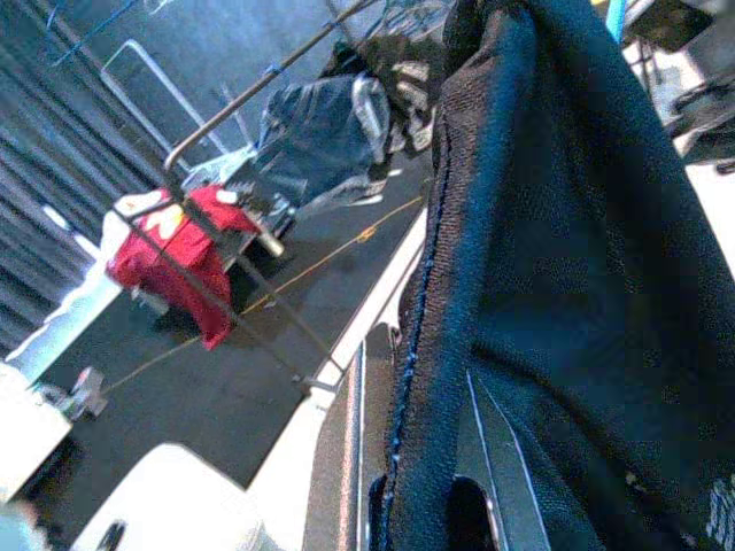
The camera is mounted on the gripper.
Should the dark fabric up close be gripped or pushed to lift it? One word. Gripped
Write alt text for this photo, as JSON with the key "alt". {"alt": "Tilted close-up of dark stitched fabric, with a red cloth, blue denim and metal tubing in the background"}
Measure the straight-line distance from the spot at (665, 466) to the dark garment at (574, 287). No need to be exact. 57 mm
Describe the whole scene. A dark piece of fabric with a stitched edge hangs close to the camera and fills much of the right side. Behind it, a red cloth with a yellow and white design and some blue denim can be seen near metal tubing. The view is tilted, with a dark floor and a grey, curtain-like backdrop.
